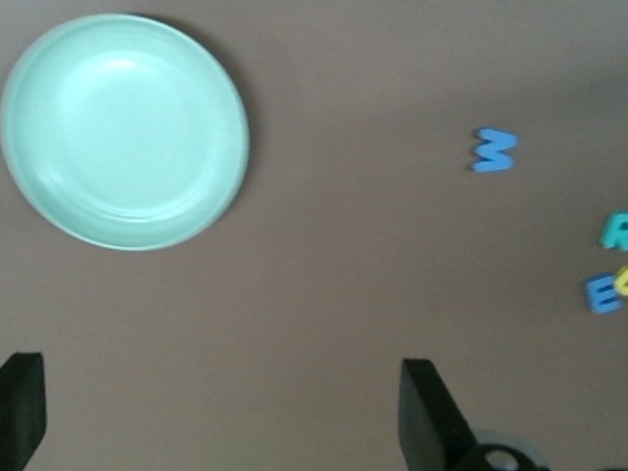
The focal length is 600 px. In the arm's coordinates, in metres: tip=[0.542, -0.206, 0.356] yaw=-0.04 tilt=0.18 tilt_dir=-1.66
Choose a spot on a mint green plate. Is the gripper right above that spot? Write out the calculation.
Mint green plate: at (126, 134)
Spot straight below the gripper: (252, 120)
Offset right in the picture ≈ -0.108 m
Offset up in the picture ≈ -0.009 m
Picture right, in the arm's axes = (cos(yaw), sin(yaw)) = (cos(-0.04), sin(-0.04)) = (0.999, -0.040)
Picture up, in the arm's axes = (-sin(yaw), cos(yaw)) = (0.040, 0.999)
Move = offset right × picture right + offset up × picture up = -0.108 × (0.999, -0.040) + (-0.009) × (0.040, 0.999) = (-0.108, -0.005) m
New position = tip + move = (0.542, -0.206) + (-0.108, -0.005) = (0.434, -0.211) m
Distance to move = √((-0.108)² + (-0.005)²) = 0.108 m
Lined up (within 0.02 m)? 0.108 ≥ 0.02, so no
